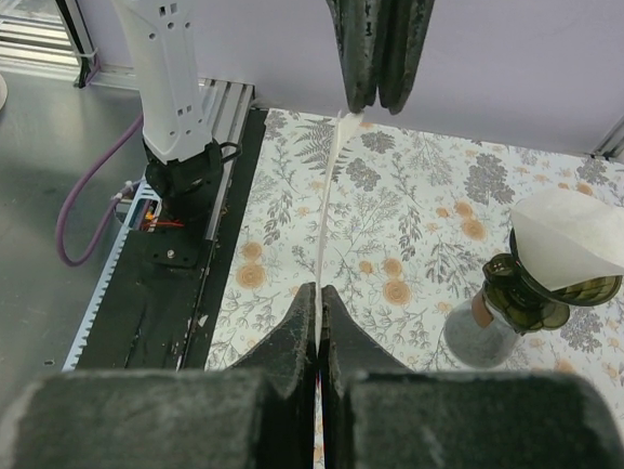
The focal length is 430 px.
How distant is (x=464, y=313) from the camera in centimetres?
54.8

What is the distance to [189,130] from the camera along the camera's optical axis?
468 mm

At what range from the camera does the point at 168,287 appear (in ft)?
1.815

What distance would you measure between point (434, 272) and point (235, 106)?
18.00 inches

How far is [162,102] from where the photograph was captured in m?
0.421

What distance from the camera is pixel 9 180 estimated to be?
2.075ft

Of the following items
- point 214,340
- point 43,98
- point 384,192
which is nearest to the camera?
point 214,340

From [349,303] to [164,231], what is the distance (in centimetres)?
27.4

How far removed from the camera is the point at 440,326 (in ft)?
1.842

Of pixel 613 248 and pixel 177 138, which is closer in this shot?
pixel 613 248

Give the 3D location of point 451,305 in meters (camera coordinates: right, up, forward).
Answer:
(0.194, -0.099, 0.581)

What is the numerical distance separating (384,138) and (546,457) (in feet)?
2.534

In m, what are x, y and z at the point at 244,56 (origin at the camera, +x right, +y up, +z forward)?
(-0.121, 0.321, 0.776)

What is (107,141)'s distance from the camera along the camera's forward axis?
697 mm

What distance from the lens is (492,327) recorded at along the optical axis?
1.538 ft

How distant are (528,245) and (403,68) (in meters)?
0.338

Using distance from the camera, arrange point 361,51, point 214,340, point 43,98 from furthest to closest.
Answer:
point 43,98, point 214,340, point 361,51

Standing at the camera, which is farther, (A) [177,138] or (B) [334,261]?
(B) [334,261]

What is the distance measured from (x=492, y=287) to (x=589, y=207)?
12.0 cm

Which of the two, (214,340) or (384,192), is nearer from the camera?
(214,340)

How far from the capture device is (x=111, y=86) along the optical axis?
77.5 cm

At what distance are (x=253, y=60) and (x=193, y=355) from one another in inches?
21.07

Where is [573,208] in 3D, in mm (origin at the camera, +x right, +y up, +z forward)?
(240, 24, 379)
